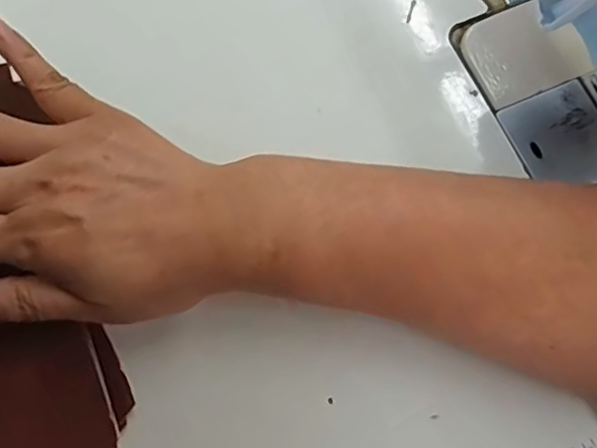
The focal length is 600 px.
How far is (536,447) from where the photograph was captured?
287mm

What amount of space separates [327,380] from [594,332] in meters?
0.132

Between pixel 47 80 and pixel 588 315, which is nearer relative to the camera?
pixel 588 315

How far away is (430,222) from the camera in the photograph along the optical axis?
0.830 feet

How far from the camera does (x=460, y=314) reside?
0.255 metres

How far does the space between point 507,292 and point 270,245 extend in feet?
0.336

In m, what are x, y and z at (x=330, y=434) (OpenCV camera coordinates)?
(0.018, 0.105, 0.302)

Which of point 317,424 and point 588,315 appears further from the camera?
point 317,424

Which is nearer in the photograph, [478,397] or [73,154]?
[73,154]

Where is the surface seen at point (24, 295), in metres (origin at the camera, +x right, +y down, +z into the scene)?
(-0.118, 0.031, 0.273)

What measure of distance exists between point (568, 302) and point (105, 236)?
196 millimetres

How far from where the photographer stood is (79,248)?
260 millimetres

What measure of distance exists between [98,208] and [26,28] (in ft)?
2.582

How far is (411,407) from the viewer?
0.300 metres

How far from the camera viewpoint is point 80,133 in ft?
0.904

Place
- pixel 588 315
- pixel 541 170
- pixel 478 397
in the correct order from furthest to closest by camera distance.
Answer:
pixel 541 170
pixel 478 397
pixel 588 315

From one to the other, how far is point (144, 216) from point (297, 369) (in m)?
0.113

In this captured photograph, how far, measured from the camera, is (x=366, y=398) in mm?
304

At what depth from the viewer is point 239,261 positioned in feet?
0.850

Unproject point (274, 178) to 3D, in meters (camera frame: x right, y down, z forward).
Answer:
(-0.010, -0.020, 0.269)

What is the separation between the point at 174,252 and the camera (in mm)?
260

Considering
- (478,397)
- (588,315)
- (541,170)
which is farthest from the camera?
(541,170)

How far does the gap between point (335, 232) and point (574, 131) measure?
0.574 ft
